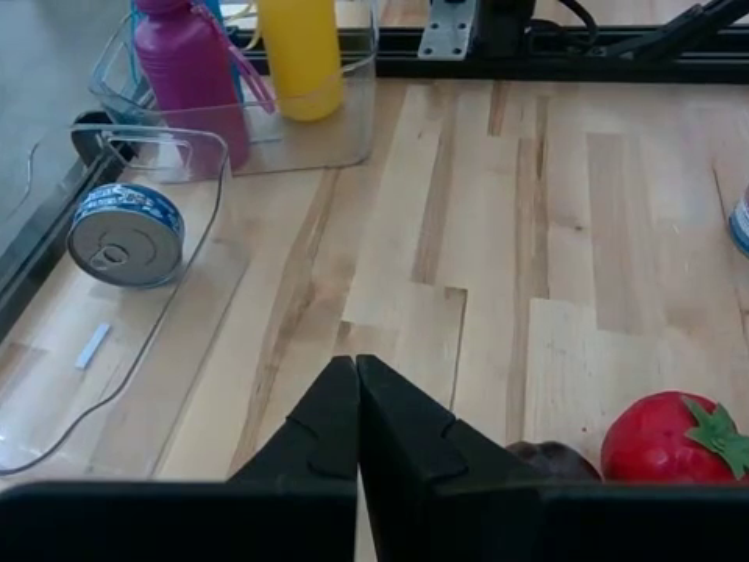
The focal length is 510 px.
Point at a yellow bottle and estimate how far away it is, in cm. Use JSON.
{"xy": [294, 41], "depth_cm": 46.1}
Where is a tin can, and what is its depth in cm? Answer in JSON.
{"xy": [127, 228], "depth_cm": 37.4}
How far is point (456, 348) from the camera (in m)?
0.351
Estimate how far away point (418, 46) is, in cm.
56.4
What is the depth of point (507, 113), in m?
0.495
